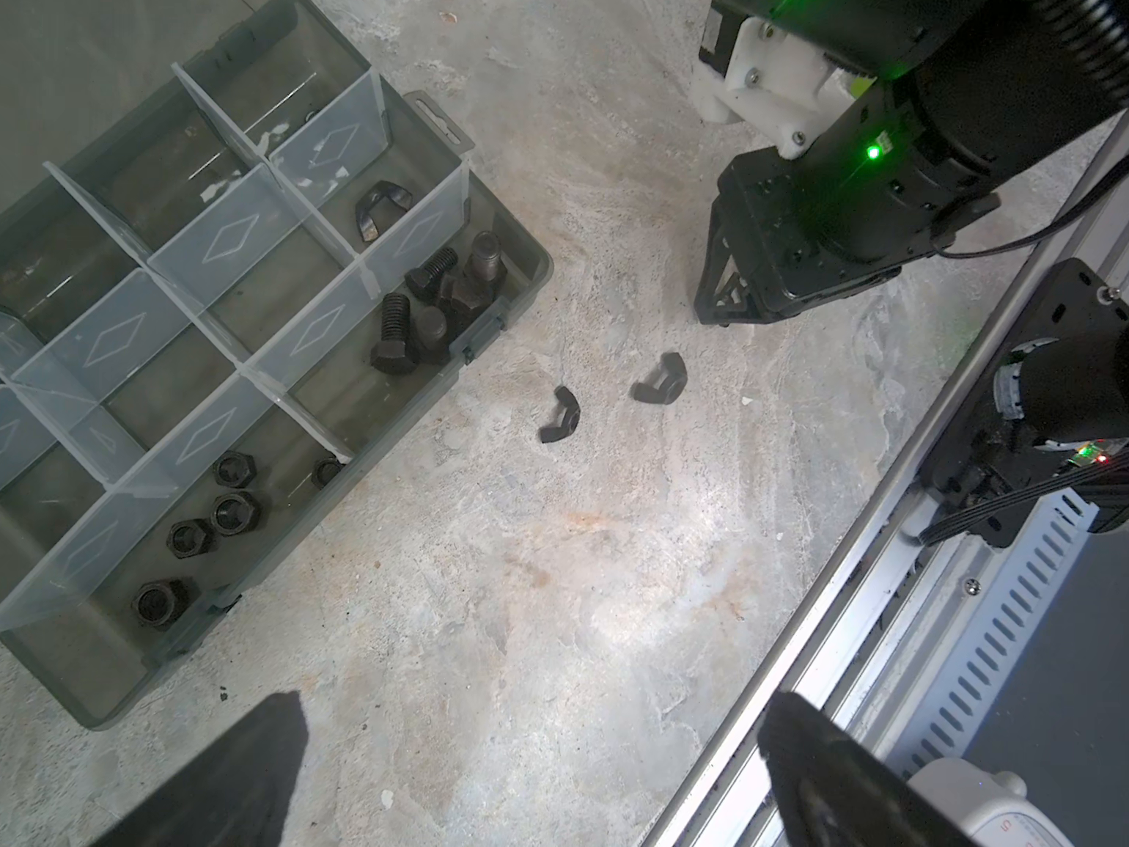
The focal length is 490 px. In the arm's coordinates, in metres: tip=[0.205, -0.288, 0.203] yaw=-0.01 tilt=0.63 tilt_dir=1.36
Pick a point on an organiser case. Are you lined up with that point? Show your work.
Organiser case: pixel (105, 695)
Going straight down, the gripper lands at: (491, 574)
Error right in the picture ≈ -0.179 m
Error up in the picture ≈ -0.045 m
Picture right, in the arm's axes = (cos(yaw), sin(yaw)) = (cos(-0.01), sin(-0.01)) = (1.000, -0.010)
Picture up, in the arm's axes = (-sin(yaw), cos(yaw)) = (0.010, 1.000)
Move = error right × picture right + error up × picture up = -0.179 × (1.000, -0.010) + (-0.045) × (0.010, 1.000) = (-0.179, -0.043) m
Target = tip + move = (0.205, -0.288) + (-0.179, -0.043) = (0.026, -0.331) m
Distance to move = √((-0.179)² + (-0.043)²) = 0.184 m
Lined up (within 0.02 m)? 0.184 ≥ 0.02, so no
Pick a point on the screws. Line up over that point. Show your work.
Screws: pixel (432, 328)
Going straight down, the gripper lands at: (491, 574)
Error right in the picture ≈ -0.034 m
Error up in the picture ≈ 0.121 m
Picture right, in the arm's axes = (cos(yaw), sin(yaw)) = (cos(-0.01), sin(-0.01)) = (1.000, -0.010)
Picture up, in the arm's axes = (-sin(yaw), cos(yaw)) = (0.010, 1.000)
Move = error right × picture right + error up × picture up = -0.034 × (1.000, -0.010) + 0.121 × (0.010, 1.000) = (-0.033, 0.121) m
Target = tip + move = (0.205, -0.288) + (-0.033, 0.121) = (0.172, -0.167) m
Distance to move = √((-0.033)² + 0.121²) = 0.125 m
Lined up to begin with (within 0.02 m)? 0.125 ≥ 0.02, so no
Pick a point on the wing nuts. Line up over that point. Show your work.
Wing nuts: pixel (667, 386)
Going straight down, the gripper lands at: (491, 574)
Error right in the picture ≈ 0.105 m
Error up in the picture ≈ 0.103 m
Picture right, in the arm's axes = (cos(yaw), sin(yaw)) = (cos(-0.01), sin(-0.01)) = (1.000, -0.010)
Picture up, in the arm's axes = (-sin(yaw), cos(yaw)) = (0.010, 1.000)
Move = error right × picture right + error up × picture up = 0.105 × (1.000, -0.010) + 0.103 × (0.010, 1.000) = (0.106, 0.102) m
Target = tip + move = (0.205, -0.288) + (0.106, 0.102) = (0.311, -0.186) m
Distance to move = √(0.106² + 0.102²) = 0.147 m
Lined up to begin with (within 0.02 m)? 0.147 ≥ 0.02, so no
